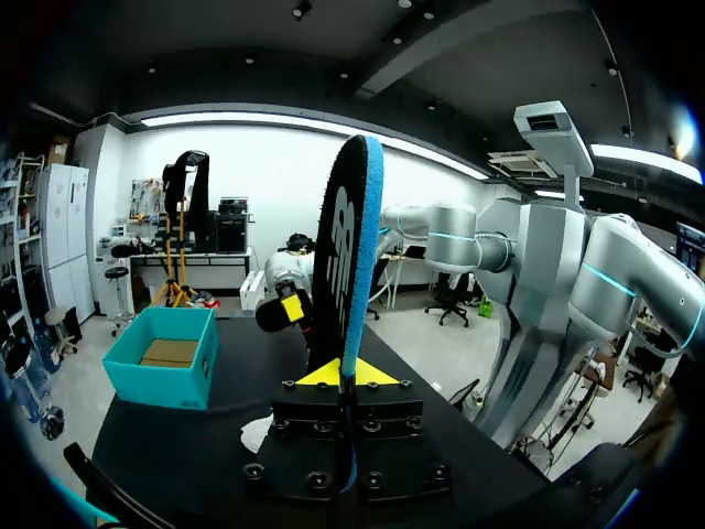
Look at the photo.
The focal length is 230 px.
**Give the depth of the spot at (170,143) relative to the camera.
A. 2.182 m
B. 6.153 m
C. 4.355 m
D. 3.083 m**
A

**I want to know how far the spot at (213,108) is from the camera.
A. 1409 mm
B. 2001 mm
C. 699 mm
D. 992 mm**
B

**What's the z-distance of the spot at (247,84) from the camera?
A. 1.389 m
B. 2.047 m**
B

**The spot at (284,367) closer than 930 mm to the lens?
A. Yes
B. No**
A

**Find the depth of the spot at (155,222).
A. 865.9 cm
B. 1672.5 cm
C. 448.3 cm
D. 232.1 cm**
D

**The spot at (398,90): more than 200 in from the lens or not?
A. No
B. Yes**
A

